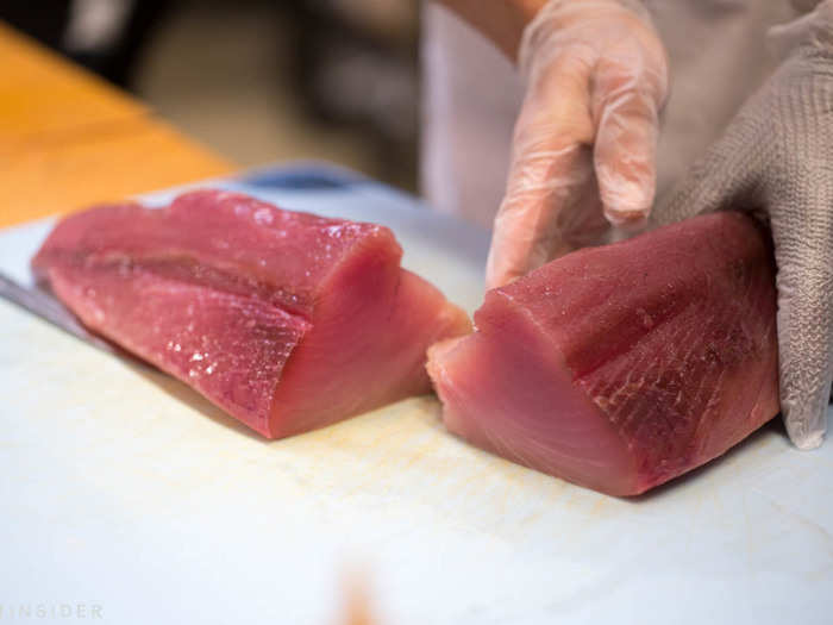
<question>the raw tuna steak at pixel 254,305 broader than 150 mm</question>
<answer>no</answer>
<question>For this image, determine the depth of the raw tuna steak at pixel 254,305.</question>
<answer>637 mm</answer>
